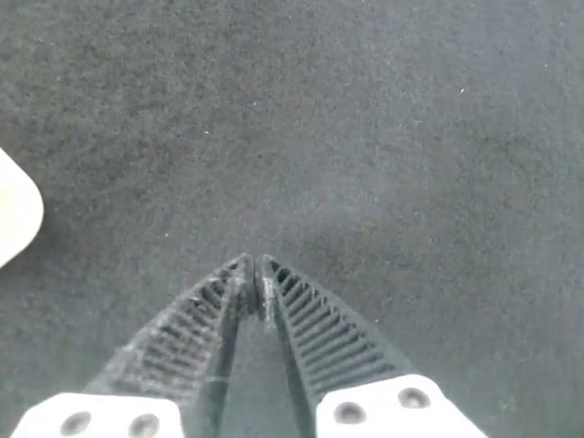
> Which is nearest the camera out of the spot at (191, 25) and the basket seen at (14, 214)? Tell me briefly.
The basket seen at (14, 214), by the look of it.
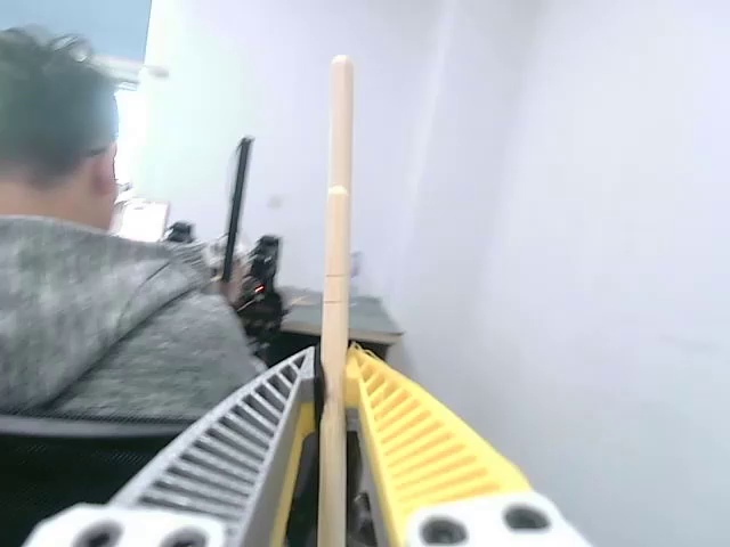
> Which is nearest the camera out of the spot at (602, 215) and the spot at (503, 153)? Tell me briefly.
The spot at (602, 215), by the look of it.
